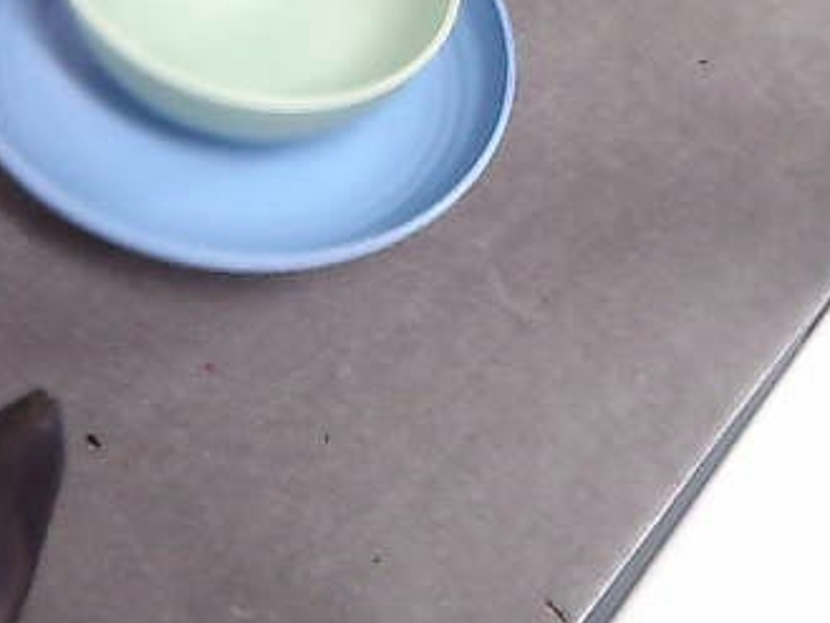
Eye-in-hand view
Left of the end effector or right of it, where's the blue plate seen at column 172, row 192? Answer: Left
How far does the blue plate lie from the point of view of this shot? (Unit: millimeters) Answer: Roughly 406 millimetres
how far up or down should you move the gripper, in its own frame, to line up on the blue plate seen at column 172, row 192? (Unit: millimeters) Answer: 88 millimetres down
